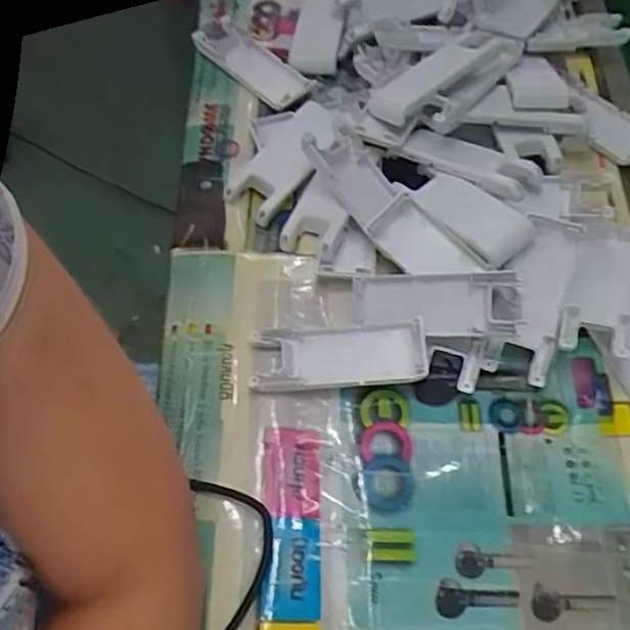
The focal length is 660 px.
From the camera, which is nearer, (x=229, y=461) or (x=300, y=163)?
(x=229, y=461)

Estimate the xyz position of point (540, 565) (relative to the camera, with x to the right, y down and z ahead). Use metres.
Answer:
(0.123, 0.137, 0.358)

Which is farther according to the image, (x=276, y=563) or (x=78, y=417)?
(x=276, y=563)

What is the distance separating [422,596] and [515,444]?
0.104 m

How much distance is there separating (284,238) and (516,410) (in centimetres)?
18.8

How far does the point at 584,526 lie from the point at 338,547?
139mm

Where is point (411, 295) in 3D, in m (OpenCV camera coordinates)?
(0.060, -0.012, 0.406)

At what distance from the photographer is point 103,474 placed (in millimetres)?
255

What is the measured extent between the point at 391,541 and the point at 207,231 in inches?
9.39

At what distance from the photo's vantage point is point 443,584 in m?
0.355

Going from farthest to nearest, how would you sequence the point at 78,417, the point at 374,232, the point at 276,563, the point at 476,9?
1. the point at 476,9
2. the point at 374,232
3. the point at 276,563
4. the point at 78,417

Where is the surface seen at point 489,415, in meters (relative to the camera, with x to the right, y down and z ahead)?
(0.106, 0.061, 0.400)

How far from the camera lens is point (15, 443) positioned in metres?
0.244

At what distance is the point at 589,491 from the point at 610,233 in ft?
0.554

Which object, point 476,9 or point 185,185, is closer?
point 185,185

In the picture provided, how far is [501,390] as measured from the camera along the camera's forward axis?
406 millimetres

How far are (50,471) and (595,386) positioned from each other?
1.035ft

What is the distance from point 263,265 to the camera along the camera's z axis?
0.443 meters

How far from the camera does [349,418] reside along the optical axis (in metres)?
0.398

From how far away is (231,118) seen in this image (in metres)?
0.502

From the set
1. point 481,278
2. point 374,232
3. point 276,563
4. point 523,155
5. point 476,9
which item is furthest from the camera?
point 476,9

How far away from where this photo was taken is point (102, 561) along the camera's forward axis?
0.269 metres

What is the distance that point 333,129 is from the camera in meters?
0.460
